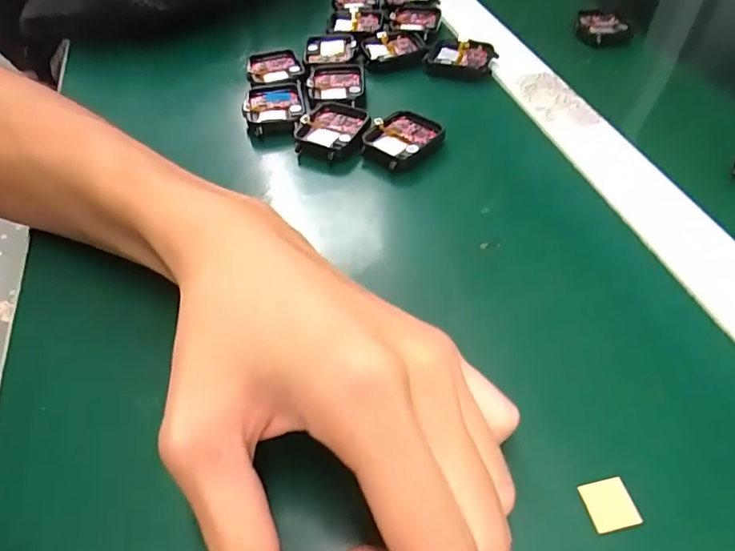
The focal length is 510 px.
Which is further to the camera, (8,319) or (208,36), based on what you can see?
(8,319)

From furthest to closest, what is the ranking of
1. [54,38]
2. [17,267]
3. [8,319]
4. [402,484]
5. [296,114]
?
[17,267] > [8,319] > [54,38] > [296,114] > [402,484]

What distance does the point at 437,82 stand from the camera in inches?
13.76

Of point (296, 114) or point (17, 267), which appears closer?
point (296, 114)

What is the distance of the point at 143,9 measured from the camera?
385 millimetres

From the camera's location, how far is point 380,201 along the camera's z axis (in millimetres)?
286

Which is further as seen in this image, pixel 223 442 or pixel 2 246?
pixel 2 246

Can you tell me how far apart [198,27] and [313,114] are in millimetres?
187

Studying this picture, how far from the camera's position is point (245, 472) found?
0.151 meters

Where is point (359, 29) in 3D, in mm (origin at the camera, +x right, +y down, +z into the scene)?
(-6, -188, 391)

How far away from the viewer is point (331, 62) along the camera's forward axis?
0.360 meters

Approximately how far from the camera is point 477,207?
0.269 meters

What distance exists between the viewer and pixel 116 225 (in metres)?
0.213

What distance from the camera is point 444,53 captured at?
35.8cm

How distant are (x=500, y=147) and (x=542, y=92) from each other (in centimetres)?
7.2

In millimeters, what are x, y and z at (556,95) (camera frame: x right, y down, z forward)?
(123, -117, 333)

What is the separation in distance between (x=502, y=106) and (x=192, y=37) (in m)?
0.274

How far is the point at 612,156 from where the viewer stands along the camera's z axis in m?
0.290

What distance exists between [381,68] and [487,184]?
0.140 m

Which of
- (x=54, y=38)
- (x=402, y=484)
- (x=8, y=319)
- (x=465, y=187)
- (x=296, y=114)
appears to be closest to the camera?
(x=402, y=484)

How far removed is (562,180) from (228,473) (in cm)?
22.4

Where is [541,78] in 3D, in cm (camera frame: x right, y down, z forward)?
(11.8, -13.3, 34.8)

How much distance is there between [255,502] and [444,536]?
0.058 metres
